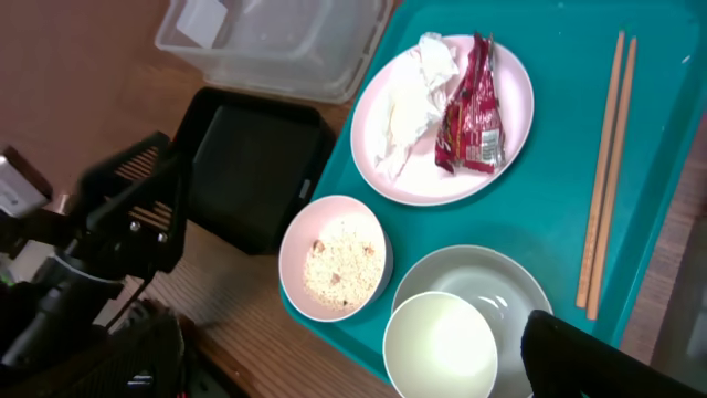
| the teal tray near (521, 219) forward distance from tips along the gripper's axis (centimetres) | 20.5 |
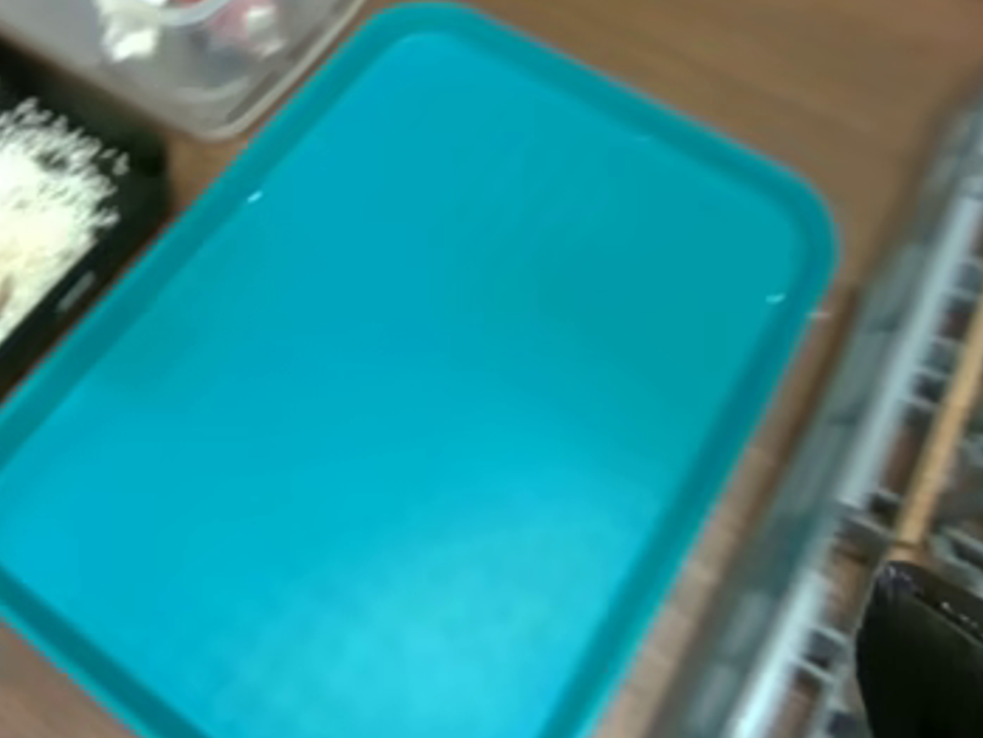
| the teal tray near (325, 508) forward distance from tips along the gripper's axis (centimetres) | 27.2 |
